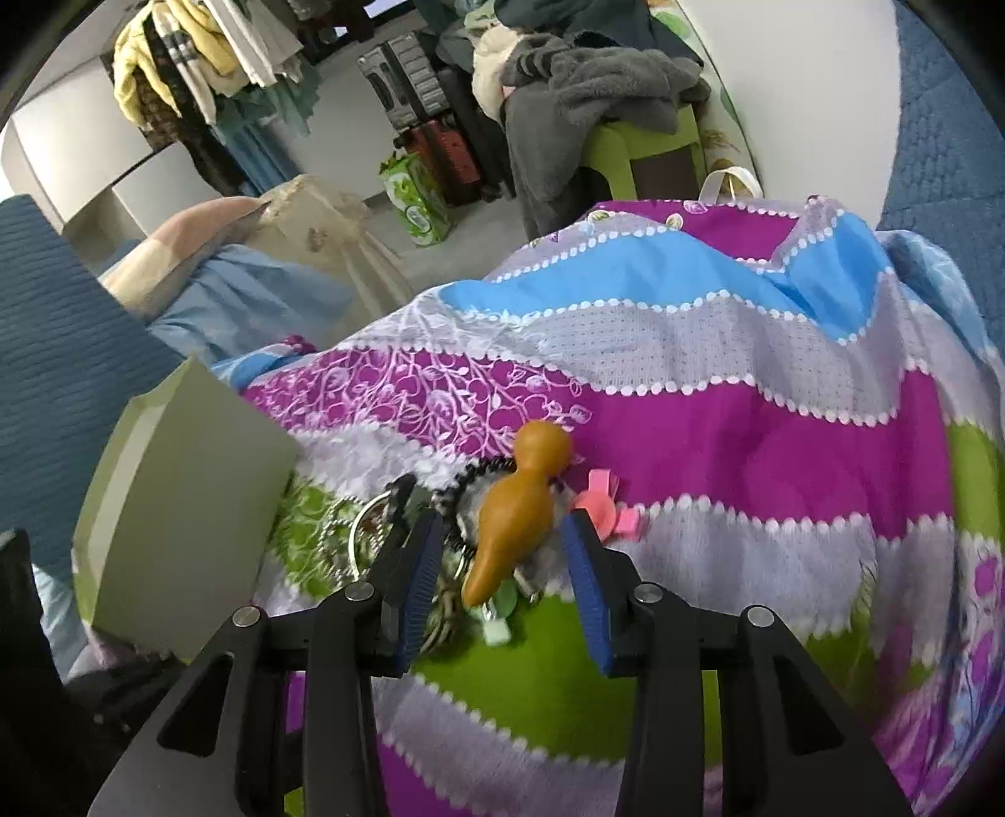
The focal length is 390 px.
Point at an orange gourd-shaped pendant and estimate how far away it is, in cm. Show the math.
Position in the image: (522, 503)
Opposite edges: (479, 507), (553, 527)
Apparent span = √((553 - 479)² + (527 - 507)²) = 77 px
True span ≈ 3.2 cm
Distance = focal length · true span / apparent span = 390 · 3.2 / 77 = 16.2 cm
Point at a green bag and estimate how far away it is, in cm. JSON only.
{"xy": [418, 202], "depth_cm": 121.3}
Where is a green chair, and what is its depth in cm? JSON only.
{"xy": [629, 145], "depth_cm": 43.2}
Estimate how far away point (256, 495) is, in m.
0.219
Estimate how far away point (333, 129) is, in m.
1.645
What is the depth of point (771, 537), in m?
0.132
